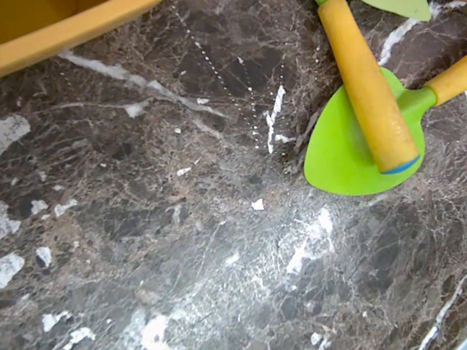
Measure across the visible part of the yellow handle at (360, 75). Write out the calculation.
True size: about 10.0 cm
Opposite edges: (327, 0), (402, 168)
Apparent size = sqrt((402 - 327)^2 + (168 - 0)^2) = 184 px
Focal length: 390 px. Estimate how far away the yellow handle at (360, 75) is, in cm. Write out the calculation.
Distance = focal length * true size / apparent size = 390 * 10.0 / 184 = 21.2 cm
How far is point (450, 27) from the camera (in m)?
0.279
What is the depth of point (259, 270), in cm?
22.6
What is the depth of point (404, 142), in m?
0.217
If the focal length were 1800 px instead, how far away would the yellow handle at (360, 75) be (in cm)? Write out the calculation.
Distance = focal length * true size / apparent size = 1800 * 10.0 / 184 = 97.8 cm
